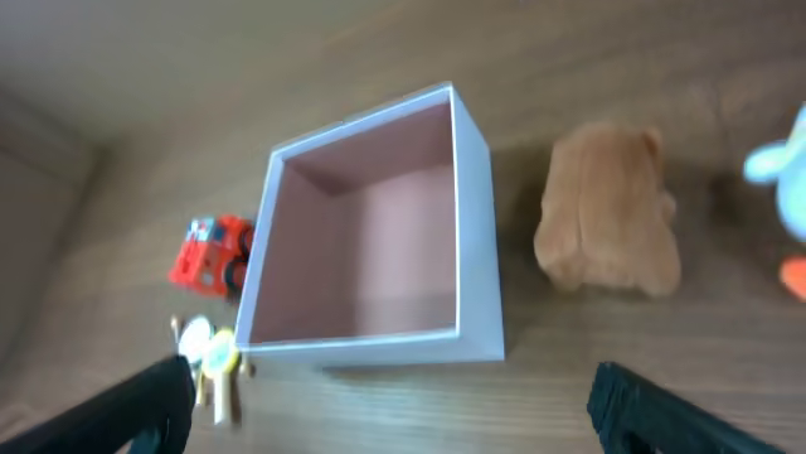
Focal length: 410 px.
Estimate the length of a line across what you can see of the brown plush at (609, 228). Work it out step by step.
True size ~ 10.1 cm
Endpoints: (605, 287), (617, 124)
Size in pixels = sqrt((617 - 605)**2 + (287 - 124)**2) = 163 px
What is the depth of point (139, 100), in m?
0.809
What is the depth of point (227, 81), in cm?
74.6
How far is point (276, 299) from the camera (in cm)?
35.3
